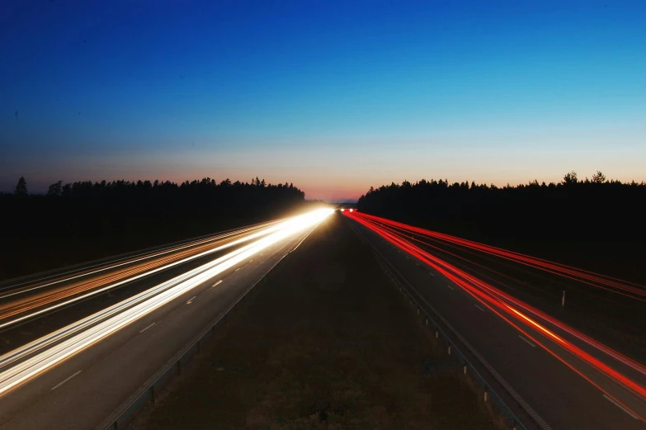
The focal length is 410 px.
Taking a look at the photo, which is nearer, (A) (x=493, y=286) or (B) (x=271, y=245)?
(A) (x=493, y=286)

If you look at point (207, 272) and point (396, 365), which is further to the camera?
point (207, 272)

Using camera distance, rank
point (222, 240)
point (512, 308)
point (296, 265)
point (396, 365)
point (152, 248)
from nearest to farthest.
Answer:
1. point (396, 365)
2. point (512, 308)
3. point (296, 265)
4. point (152, 248)
5. point (222, 240)

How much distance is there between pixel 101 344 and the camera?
15445mm

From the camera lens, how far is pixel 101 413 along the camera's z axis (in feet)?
34.4

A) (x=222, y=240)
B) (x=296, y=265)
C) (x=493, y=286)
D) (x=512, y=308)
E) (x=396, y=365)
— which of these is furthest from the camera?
(x=222, y=240)

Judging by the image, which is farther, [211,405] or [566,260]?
[566,260]

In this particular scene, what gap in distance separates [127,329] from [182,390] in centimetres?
641

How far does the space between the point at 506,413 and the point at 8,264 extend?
1621 inches

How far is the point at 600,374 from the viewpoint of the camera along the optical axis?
13.3 m

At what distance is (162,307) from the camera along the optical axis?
69.0ft

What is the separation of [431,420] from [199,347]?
8683 mm

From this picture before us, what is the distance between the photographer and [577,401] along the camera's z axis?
449 inches

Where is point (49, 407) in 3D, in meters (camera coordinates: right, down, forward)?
(-7.20, 5.05, 10.80)

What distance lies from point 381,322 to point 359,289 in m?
7.67

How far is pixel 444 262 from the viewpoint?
131ft

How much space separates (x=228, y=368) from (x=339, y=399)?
167 inches

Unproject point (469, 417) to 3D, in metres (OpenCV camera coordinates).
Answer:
(3.92, 5.39, 10.96)

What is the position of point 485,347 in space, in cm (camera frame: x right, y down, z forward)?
(623, 506, 1574)

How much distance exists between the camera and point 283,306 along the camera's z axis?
73.9 feet

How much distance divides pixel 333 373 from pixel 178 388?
4.90m

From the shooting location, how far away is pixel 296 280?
3011 cm

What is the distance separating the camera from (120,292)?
80.3 ft
